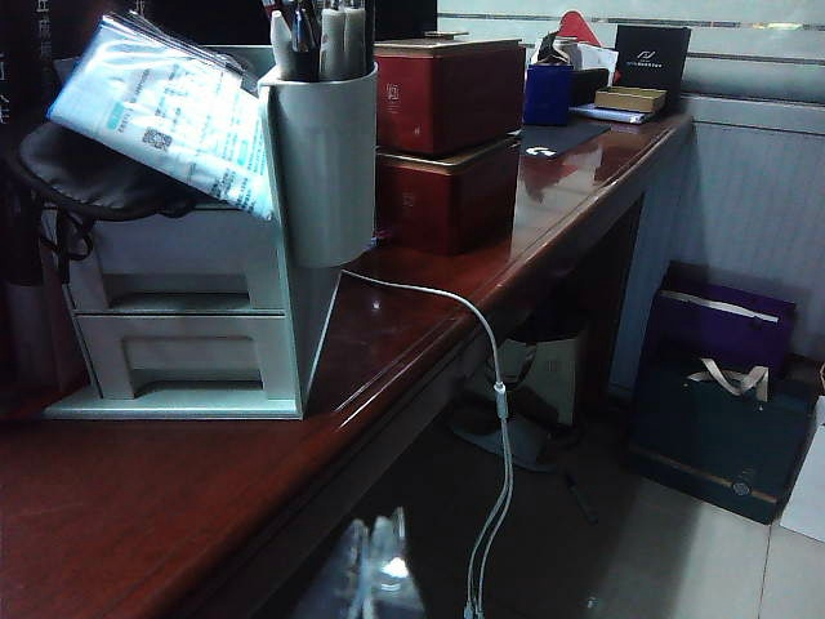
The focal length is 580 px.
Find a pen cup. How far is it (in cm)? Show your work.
Pixel: (324, 155)
Opposite edges: (318, 83), (327, 267)
Size in the image = sqrt((327 - 318)^2 + (267 - 83)^2) = 184 px
Physical size: about 9.7 cm
Distance = focal length * physical size / size in the image = 580 * 9.7 / 184 = 30.6 cm
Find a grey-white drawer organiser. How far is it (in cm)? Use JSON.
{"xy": [195, 311], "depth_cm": 32.8}
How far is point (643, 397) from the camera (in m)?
1.33
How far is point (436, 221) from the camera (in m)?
0.56
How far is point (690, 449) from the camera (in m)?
1.29
